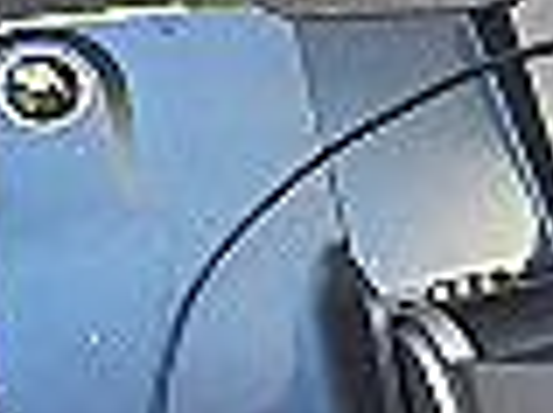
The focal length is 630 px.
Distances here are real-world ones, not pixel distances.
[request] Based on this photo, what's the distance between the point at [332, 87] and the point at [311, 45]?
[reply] 4.1 centimetres.
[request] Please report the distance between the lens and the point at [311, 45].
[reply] 51.6 centimetres.
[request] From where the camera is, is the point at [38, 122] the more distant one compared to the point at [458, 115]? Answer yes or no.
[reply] No.
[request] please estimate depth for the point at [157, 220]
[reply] 41.5 centimetres.
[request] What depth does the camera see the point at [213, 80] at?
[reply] 44.9 centimetres.
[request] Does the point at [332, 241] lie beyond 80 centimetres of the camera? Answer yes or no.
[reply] No.
